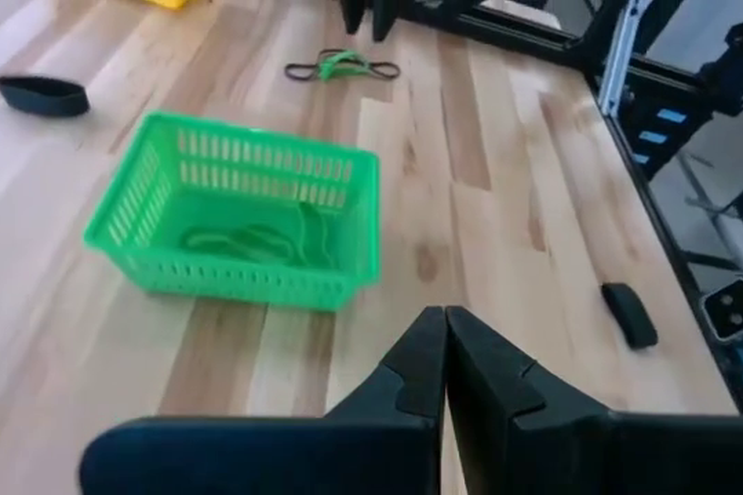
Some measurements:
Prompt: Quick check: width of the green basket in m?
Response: 0.150

